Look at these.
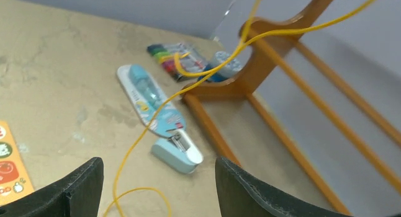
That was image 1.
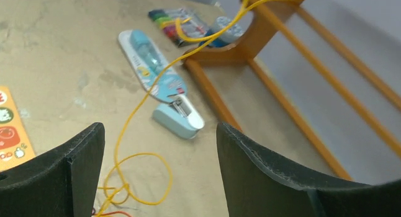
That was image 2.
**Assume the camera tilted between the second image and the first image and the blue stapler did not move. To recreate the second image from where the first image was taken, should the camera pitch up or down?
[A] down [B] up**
[A] down

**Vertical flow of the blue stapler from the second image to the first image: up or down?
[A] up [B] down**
[B] down

